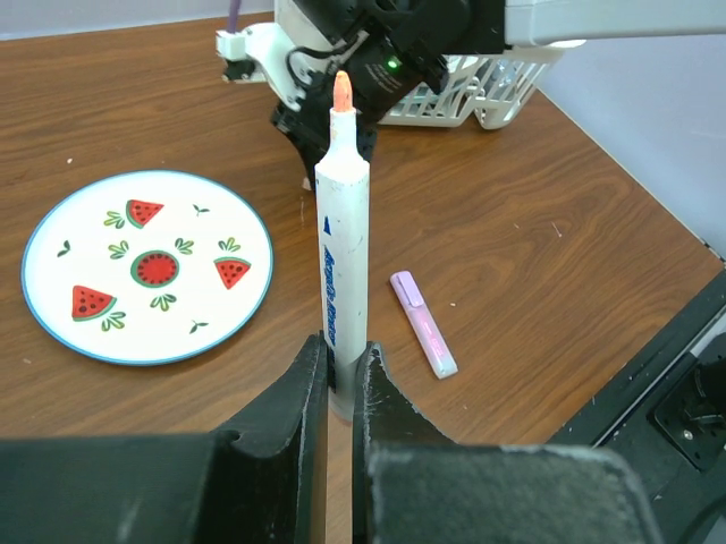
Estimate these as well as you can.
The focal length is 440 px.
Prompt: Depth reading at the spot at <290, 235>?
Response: The distance between the camera and the spot at <290, 235> comes out to 18.5 inches.

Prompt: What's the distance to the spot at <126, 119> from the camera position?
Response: The spot at <126, 119> appears at a camera distance of 19.5 inches.

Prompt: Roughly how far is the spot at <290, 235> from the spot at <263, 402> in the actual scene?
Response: The spot at <290, 235> and the spot at <263, 402> are 15.4 inches apart.

